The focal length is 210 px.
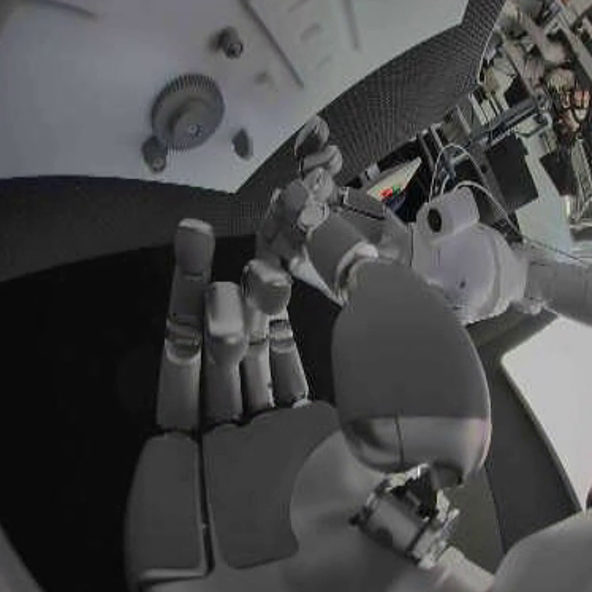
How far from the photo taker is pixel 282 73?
15.3 centimetres

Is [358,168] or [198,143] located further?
[358,168]

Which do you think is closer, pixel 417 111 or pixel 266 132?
pixel 266 132

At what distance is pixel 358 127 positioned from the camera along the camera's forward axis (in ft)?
1.043

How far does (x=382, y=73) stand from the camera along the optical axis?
204 mm

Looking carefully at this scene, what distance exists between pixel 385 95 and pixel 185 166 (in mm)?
299

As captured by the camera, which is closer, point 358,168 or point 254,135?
point 254,135

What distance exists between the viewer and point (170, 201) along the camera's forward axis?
0.775 feet

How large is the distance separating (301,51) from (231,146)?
0.376 ft

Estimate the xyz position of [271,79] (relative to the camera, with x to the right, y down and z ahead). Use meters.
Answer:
(-0.025, -0.157, 0.155)

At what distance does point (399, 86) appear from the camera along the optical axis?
0.789 feet

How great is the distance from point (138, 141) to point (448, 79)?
0.490 meters

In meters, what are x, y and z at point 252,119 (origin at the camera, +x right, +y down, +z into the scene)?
(-0.048, -0.147, 0.192)

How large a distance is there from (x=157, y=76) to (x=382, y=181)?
1.415 meters

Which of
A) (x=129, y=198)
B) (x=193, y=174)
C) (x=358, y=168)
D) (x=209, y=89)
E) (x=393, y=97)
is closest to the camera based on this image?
(x=209, y=89)

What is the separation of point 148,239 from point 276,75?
0.253 metres

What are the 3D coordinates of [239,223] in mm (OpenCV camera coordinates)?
(-122, -124, 443)

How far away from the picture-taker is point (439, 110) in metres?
0.368

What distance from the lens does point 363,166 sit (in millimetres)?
523

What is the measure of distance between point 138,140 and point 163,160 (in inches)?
1.07

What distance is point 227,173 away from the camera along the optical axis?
256 mm

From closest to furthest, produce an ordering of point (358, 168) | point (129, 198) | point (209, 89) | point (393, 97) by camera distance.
point (209, 89), point (129, 198), point (393, 97), point (358, 168)

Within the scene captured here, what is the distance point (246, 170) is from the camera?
0.906 feet
